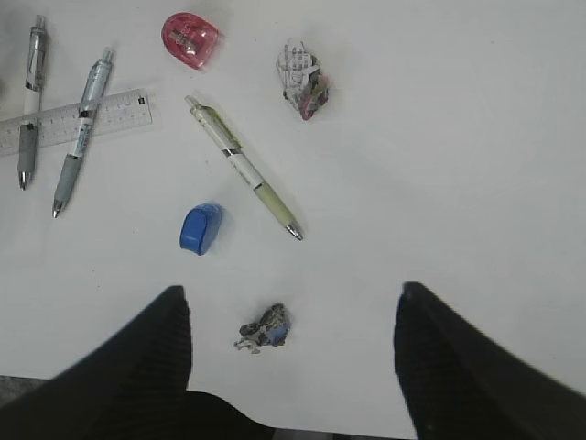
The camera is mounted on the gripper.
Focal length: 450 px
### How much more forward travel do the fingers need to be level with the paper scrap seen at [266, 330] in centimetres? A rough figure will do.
17

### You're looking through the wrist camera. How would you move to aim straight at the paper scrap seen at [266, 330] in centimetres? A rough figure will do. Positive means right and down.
(-2, +16)

